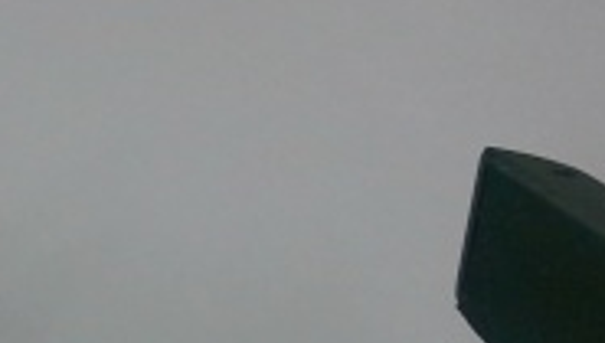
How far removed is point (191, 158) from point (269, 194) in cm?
2.9

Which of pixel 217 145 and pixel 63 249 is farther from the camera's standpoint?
pixel 217 145

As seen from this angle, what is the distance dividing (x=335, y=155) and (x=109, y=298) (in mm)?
97

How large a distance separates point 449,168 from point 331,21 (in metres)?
0.10

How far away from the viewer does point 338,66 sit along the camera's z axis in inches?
11.35

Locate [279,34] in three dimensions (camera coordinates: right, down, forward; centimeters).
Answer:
(-1.1, -5.6, 30.0)

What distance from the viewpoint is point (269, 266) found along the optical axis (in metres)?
0.20

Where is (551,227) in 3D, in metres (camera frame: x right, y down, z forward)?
(0.027, 0.006, 0.086)

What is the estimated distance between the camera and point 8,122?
0.23 meters

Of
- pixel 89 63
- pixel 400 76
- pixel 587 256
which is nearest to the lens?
pixel 587 256

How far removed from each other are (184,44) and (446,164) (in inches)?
4.32

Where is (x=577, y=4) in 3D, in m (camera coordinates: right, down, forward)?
(0.125, -0.077, 0.366)

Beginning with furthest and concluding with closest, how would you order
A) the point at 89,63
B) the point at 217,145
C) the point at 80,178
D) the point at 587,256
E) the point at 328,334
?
the point at 89,63 → the point at 217,145 → the point at 80,178 → the point at 328,334 → the point at 587,256

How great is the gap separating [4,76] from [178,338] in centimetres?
12.8

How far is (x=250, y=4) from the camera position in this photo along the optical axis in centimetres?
31.4

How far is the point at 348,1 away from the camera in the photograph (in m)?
0.33

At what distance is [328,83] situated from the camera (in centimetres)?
27.9

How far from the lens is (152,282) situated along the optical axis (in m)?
0.19

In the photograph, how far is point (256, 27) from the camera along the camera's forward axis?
301 mm

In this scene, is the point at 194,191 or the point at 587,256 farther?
the point at 194,191

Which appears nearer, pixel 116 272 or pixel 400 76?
pixel 116 272

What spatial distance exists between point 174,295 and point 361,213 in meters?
0.07

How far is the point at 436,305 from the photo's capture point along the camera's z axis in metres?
0.20
